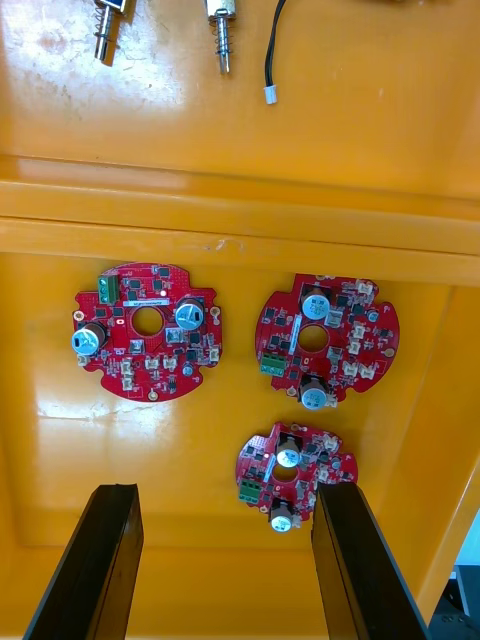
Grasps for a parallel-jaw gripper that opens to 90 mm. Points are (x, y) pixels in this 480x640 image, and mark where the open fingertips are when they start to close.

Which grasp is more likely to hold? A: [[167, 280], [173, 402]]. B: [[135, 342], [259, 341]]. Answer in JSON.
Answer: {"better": "A", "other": "finger_hits_object"}

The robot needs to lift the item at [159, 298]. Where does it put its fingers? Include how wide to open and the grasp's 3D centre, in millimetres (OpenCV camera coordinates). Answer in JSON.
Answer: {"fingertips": [[98, 389], [107, 261]], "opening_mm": 90, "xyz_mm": [-80, 12, 247]}

